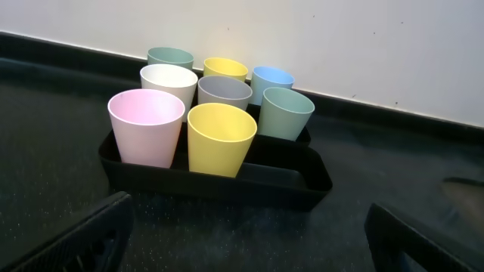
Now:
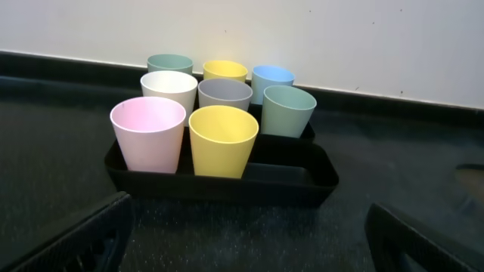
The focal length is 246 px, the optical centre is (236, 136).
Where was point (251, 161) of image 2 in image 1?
[247, 161]
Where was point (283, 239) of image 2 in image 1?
[274, 240]
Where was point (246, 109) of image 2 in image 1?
[244, 108]
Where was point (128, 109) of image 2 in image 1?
[126, 100]
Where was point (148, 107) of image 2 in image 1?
[147, 100]
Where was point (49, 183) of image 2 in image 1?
[39, 170]
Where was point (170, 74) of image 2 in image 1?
[170, 68]
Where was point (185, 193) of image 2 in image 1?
[179, 188]
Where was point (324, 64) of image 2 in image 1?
[323, 70]
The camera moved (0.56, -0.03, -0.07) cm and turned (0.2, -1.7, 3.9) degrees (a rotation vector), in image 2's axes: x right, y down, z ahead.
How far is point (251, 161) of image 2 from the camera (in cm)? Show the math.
Same point in image 1: (247, 161)
Lens distortion: small
With the camera's turn undone = (247, 161) rotated by (-0.2, 1.7, -3.9) degrees = (256, 161)
Shift in x = 256 - 251 = 5 px, too small to triangulate
Estimated depth ~ 35.5 cm
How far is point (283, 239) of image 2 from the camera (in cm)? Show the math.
Same point in image 1: (274, 240)
Lens distortion: small
With the camera's turn undone = (274, 240) rotated by (-0.2, 1.7, -3.9) degrees = (289, 238)
Shift in x = 289 - 283 = 6 px, too small to triangulate
Estimated depth ~ 25.8 cm
